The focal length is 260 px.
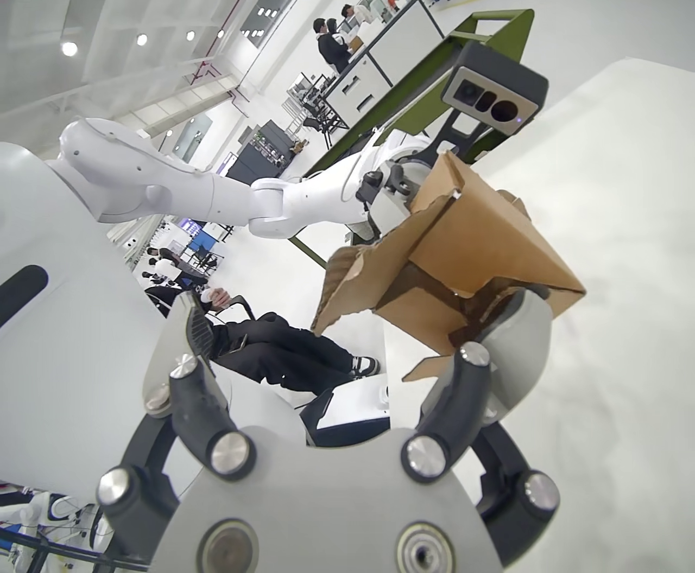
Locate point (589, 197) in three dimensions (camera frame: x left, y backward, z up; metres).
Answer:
(-0.341, -0.332, 0.103)

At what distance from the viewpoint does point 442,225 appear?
4.39 inches

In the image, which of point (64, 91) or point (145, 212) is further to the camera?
point (64, 91)

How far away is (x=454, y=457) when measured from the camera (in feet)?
0.20

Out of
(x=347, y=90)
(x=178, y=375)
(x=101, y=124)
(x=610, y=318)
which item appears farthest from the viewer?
(x=347, y=90)

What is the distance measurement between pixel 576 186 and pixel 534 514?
1.506 ft

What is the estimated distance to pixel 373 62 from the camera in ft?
4.39

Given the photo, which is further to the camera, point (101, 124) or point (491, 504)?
point (101, 124)

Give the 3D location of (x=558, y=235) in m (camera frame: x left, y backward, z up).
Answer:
(-0.301, -0.342, 0.052)

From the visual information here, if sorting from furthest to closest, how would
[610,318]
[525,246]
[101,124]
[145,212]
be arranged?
1. [145,212]
2. [101,124]
3. [610,318]
4. [525,246]

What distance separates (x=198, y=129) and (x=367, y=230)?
575.1cm

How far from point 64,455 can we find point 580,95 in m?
0.88

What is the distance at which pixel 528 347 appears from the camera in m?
0.08

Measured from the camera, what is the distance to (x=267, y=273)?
2919 millimetres

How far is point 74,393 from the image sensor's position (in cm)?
22.1

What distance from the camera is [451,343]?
146mm

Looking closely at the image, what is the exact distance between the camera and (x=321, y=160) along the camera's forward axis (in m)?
0.90

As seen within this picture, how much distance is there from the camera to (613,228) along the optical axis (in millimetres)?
290

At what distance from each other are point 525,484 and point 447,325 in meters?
0.09

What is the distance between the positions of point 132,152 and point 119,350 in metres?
0.27

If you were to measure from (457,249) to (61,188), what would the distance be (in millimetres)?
360

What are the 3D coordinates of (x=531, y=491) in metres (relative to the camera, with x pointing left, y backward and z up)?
(-0.048, -0.059, -0.055)

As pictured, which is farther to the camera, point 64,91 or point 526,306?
point 64,91
